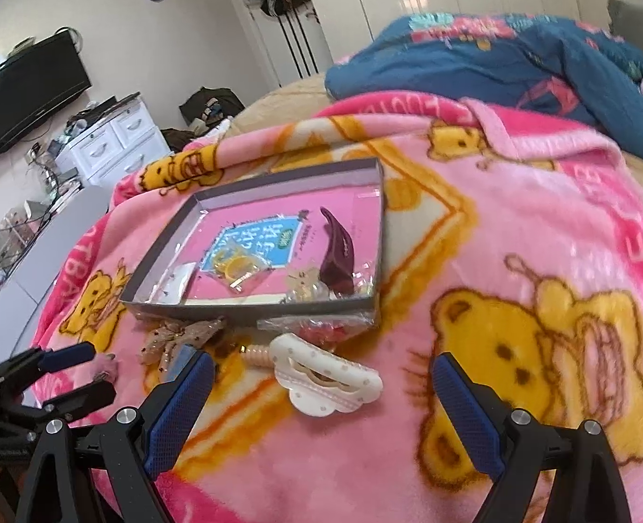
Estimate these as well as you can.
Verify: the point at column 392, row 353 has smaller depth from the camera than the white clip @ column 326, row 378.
no

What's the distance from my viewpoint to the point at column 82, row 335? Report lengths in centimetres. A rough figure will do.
Approximately 33 centimetres.

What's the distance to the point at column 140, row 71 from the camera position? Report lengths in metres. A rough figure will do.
The point at column 140, row 71 sits about 1.47 metres away.

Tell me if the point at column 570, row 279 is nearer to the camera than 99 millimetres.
no

